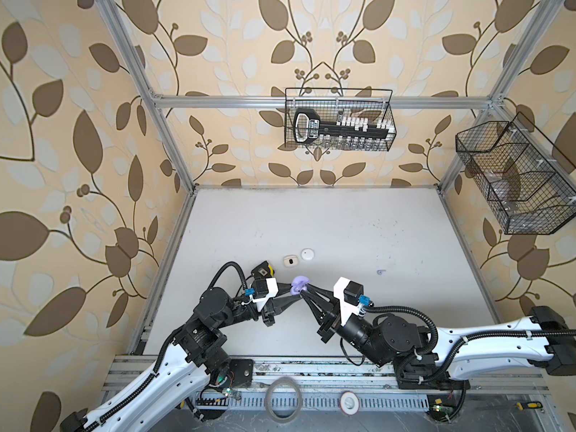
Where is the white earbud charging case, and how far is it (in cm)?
(307, 254), 98.4 cm
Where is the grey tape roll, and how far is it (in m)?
(285, 381), 0.698 m
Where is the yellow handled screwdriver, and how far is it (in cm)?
(521, 406), 69.5 cm
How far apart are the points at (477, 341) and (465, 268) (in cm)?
58.4
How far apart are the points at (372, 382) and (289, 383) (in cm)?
23.6
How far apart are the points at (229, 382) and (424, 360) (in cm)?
52.7
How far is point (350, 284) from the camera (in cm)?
48.1
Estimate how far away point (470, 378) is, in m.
0.597
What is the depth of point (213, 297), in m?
0.533
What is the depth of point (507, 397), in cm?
75.7
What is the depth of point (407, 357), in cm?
42.5
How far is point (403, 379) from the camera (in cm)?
48.3
